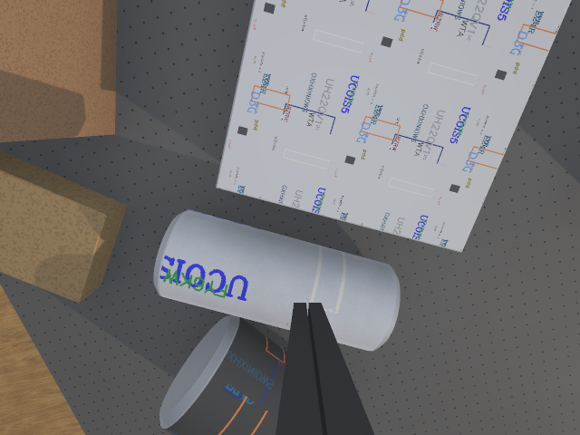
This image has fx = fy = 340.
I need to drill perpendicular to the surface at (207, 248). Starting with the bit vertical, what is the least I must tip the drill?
Roughly 39 deg

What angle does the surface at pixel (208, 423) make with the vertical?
Roughly 83 deg

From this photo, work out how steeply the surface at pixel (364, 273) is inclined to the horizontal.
Roughly 63 deg

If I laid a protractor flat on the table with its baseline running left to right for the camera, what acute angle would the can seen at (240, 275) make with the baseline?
Roughly 16 deg

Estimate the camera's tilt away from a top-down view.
Roughly 16 deg

